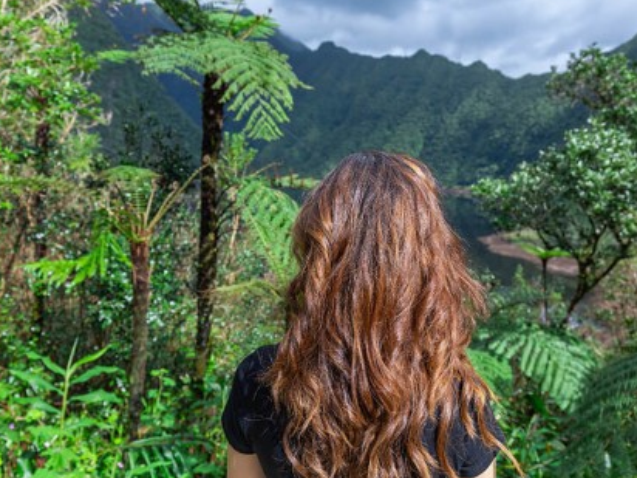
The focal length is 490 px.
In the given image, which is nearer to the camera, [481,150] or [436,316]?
[436,316]

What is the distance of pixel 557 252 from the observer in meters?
4.03

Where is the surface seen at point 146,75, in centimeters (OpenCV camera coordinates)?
(-61, -59, 175)

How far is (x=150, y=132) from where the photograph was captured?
13.4 feet

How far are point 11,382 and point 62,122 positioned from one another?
160cm

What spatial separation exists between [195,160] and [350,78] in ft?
258

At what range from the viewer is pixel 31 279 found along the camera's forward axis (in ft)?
10.4

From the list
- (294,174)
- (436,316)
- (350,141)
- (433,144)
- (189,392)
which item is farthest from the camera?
(433,144)

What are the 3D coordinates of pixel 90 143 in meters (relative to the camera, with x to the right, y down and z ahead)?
(-1.96, -0.84, 4.35)

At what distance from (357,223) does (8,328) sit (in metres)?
2.71

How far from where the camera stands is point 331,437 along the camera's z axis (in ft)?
3.14

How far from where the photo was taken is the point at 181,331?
11.0ft

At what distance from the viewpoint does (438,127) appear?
54.1 m

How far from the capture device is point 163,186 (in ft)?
11.3

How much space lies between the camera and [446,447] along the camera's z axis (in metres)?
0.97

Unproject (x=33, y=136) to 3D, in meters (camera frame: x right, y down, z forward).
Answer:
(-1.97, -0.72, 3.53)

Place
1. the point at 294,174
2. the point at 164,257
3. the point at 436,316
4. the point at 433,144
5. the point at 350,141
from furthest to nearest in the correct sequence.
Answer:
the point at 433,144
the point at 350,141
the point at 164,257
the point at 294,174
the point at 436,316

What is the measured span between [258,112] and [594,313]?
6339 mm

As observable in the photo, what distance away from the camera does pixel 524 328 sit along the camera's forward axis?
8.85 feet

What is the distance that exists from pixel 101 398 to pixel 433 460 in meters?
1.72

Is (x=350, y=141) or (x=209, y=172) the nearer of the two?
(x=209, y=172)

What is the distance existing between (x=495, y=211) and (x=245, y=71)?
11.7 feet

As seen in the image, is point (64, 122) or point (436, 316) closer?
point (436, 316)
